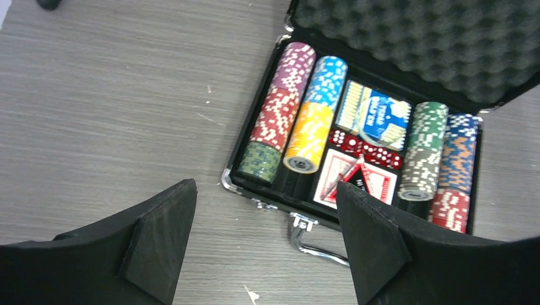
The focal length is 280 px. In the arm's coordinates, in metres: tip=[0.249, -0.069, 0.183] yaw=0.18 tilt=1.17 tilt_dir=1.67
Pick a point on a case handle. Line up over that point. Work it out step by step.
Case handle: at (302, 223)
Spot straight below the gripper: (237, 212)
Error right in the image ≈ 0.067 m
Error up in the image ≈ -0.013 m
Image right, in the arm's axes = (cos(yaw), sin(yaw)) = (cos(0.18), sin(0.18)) = (0.984, 0.179)
Image up, in the arm's axes = (-sin(yaw), cos(yaw)) = (-0.179, 0.984)
Move = error right · image right + error up · image up = 0.067 · (0.984, 0.179) + (-0.013) · (-0.179, 0.984) = (0.068, -0.001) m
Target = tip + move = (0.249, -0.069) + (0.068, -0.001) = (0.317, -0.070) m
Length of the move = √(0.068² + (-0.001)²) = 0.068 m
Lined up to begin with (within 0.02 m)? 0.068 ≥ 0.02, so no
